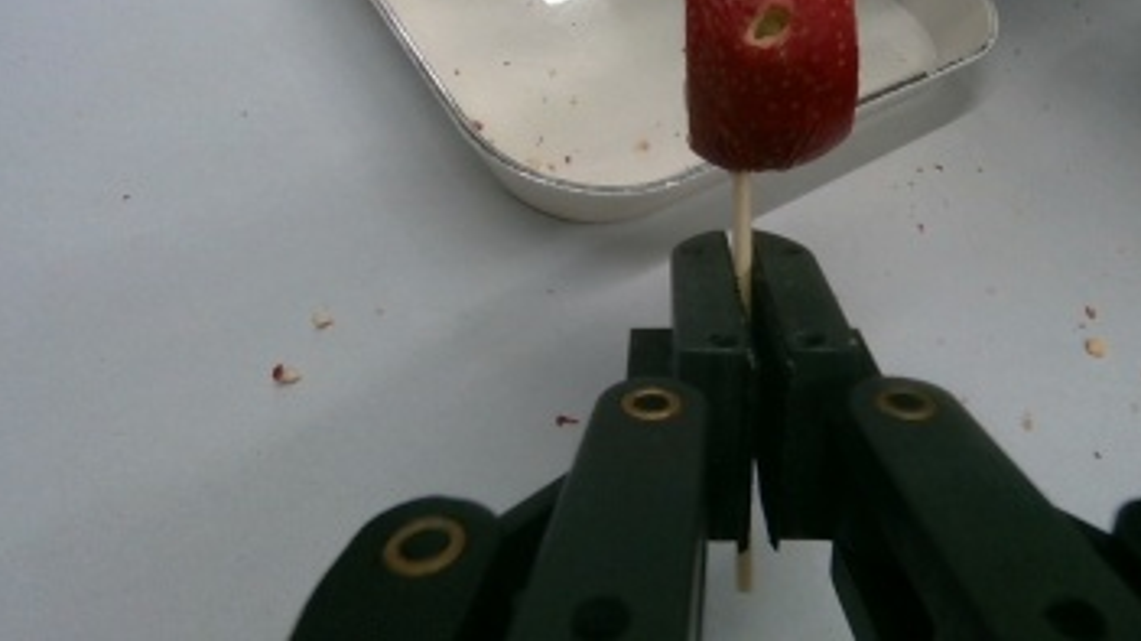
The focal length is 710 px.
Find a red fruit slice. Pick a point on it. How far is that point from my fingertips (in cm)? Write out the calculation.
Where the fingertips would meet: pixel (720, 297), depth: about 11.4 cm
Red fruit slice: pixel (772, 63), depth: about 7.5 cm
Ahead = object depth - fingertip depth = 7.5 - 11.4 = -3.9 cm
Right of the fingertips: about 0.2 cm
Down from the fingertips: about -2.7 cm
Distance = sqrt(ahead^2 + right^2 + down^2) = sqrt((-3.9)^2 + 0.2^2 + (-2.7)^2) = 4.7 cm
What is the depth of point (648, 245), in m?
0.14
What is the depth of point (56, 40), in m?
0.14
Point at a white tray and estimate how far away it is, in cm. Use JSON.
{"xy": [531, 14], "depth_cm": 17.3}
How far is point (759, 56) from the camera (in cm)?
7.5
